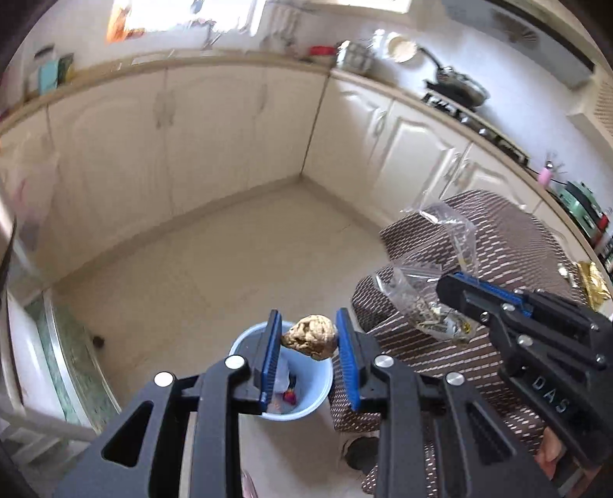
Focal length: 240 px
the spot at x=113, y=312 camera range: 0.675 meters
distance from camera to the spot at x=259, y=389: 0.071 meters
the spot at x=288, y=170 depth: 1.406 meters
